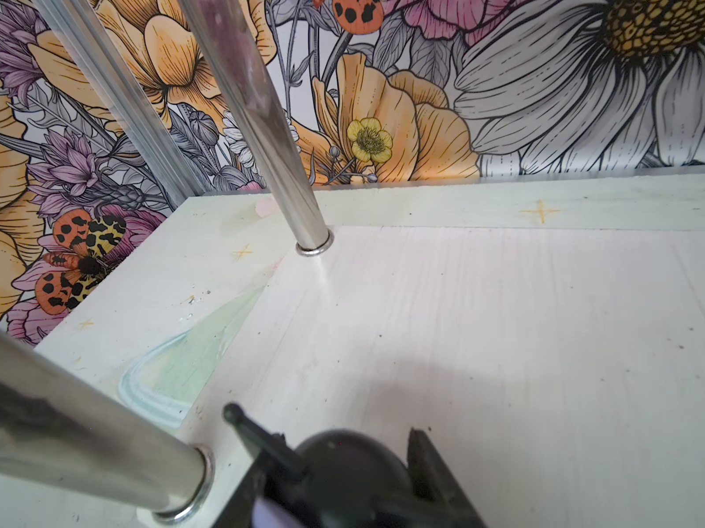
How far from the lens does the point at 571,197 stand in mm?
297

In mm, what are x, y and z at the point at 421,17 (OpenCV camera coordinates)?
(66, -223, 301)

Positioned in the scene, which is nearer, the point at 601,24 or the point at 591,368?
the point at 591,368

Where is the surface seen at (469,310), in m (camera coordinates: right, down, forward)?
(0.064, 0.024, 0.160)

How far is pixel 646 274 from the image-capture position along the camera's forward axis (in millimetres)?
151

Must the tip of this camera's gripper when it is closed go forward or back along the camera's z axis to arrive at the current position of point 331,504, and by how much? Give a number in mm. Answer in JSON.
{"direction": "back", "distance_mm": 28}

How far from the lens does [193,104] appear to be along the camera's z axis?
45.0cm

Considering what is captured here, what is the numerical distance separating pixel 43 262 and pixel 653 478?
58.1 cm

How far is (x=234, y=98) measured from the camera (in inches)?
6.26

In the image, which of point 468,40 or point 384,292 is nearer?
point 384,292

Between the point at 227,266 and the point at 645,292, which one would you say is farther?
the point at 227,266

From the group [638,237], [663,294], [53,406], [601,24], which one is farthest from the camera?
[601,24]

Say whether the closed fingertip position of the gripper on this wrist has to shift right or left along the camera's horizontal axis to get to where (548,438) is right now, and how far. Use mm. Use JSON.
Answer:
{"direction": "right", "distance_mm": 79}

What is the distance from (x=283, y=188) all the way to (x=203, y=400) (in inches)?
4.99

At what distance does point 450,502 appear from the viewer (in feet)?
0.205

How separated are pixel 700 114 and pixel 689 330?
0.283 meters

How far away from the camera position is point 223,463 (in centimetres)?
13.4

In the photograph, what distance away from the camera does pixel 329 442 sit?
0.264ft

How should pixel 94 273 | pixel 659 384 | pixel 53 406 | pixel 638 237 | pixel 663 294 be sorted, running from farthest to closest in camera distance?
1. pixel 94 273
2. pixel 638 237
3. pixel 663 294
4. pixel 659 384
5. pixel 53 406

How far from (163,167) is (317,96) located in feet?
1.028

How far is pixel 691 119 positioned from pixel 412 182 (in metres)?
0.267

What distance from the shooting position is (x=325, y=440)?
0.084m

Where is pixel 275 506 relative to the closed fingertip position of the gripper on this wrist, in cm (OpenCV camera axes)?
(-1.5, -0.4, -2.8)

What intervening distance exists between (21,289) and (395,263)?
46.8 centimetres

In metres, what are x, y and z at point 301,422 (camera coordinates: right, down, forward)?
(-0.024, 0.072, 0.139)

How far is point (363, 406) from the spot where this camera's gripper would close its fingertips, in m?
0.048

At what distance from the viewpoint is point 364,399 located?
0.140 metres
